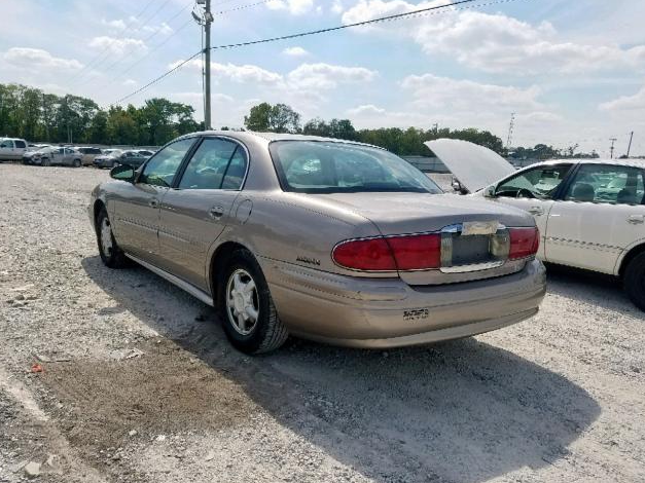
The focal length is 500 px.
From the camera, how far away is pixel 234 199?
3.40 meters

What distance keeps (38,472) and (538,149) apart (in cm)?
8621

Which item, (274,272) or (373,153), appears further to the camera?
(373,153)

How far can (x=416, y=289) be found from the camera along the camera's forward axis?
2.71 meters

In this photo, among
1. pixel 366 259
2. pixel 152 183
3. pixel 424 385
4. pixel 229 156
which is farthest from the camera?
pixel 152 183

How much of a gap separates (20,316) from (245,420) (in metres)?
2.38

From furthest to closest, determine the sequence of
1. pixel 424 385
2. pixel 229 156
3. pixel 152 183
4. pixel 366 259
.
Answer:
pixel 152 183, pixel 229 156, pixel 424 385, pixel 366 259

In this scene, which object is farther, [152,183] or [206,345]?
[152,183]

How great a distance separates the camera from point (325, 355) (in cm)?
347

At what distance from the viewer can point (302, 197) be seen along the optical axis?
9.99 ft

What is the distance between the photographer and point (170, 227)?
4078 millimetres

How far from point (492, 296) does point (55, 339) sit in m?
2.94

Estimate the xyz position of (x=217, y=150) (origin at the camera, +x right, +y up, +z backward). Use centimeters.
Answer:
(-82, 71, -394)

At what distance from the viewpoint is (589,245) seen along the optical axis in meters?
5.35

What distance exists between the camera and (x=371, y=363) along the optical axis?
337cm

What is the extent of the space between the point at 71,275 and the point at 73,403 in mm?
2821

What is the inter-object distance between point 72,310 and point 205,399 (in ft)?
6.34

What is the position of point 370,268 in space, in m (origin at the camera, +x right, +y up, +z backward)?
(0.25, -0.14, -2.64)

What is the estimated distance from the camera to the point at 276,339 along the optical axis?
3222mm

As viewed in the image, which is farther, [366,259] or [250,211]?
[250,211]

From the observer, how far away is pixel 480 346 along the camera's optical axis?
378 centimetres

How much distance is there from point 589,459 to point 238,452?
1689mm

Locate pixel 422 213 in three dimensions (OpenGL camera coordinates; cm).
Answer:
(56, 16, -281)
